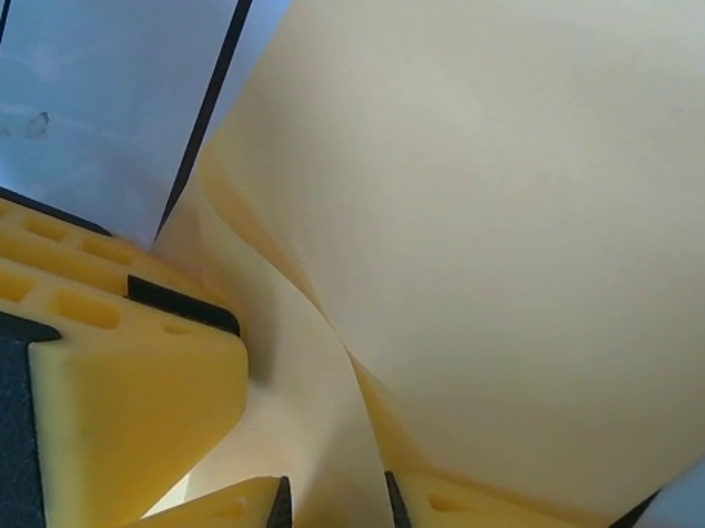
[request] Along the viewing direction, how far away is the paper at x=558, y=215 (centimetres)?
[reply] Approximately 8 cm.
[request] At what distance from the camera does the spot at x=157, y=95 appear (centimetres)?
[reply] 13 cm.
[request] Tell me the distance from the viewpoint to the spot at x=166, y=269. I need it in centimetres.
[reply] That's 12 cm.
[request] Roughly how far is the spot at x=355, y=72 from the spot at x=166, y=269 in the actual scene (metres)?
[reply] Roughly 0.06 m in a straight line.
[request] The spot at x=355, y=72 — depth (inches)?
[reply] The spot at x=355, y=72 sits about 4 in away.
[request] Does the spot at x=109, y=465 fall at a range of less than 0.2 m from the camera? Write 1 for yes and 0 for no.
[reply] 1
